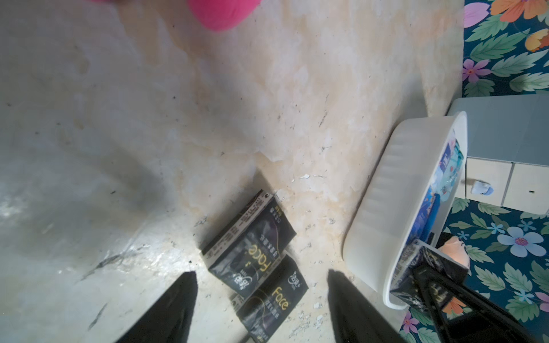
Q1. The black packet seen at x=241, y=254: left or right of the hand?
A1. left

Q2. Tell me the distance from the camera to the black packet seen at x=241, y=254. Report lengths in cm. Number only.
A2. 12.8

